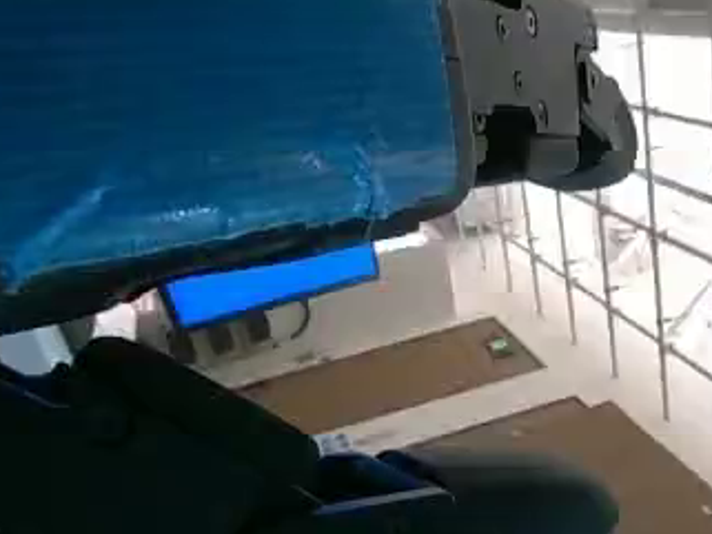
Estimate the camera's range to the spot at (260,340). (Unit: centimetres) 486.5 cm.
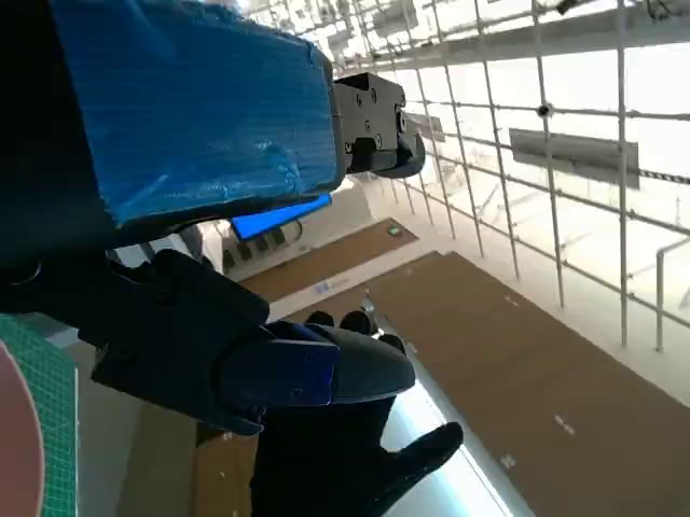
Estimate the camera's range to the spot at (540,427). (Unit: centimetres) 211.5 cm.
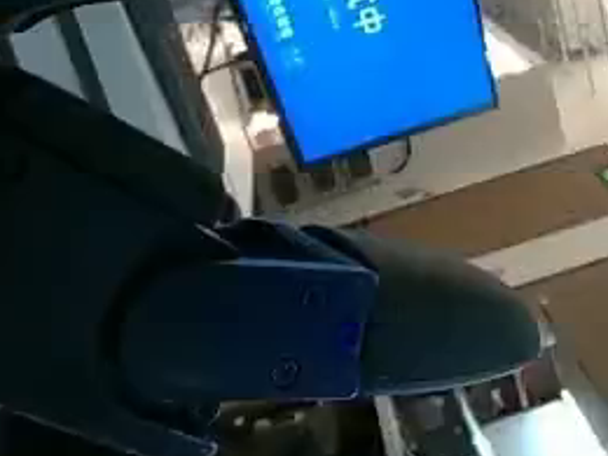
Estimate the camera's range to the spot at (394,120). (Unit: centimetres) 146.9 cm.
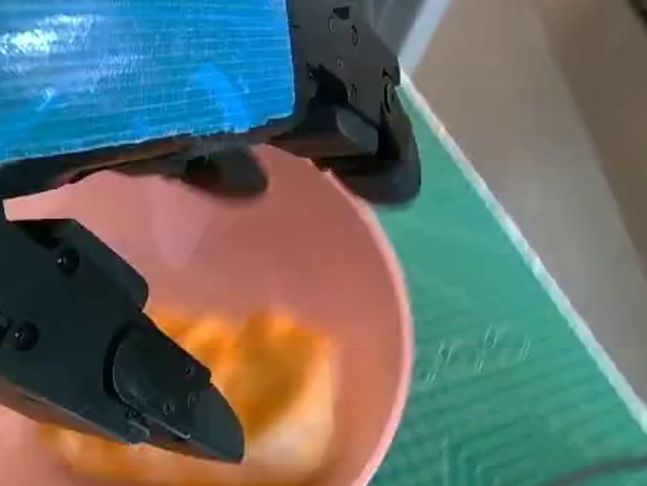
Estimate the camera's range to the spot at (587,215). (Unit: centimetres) 167.3 cm.
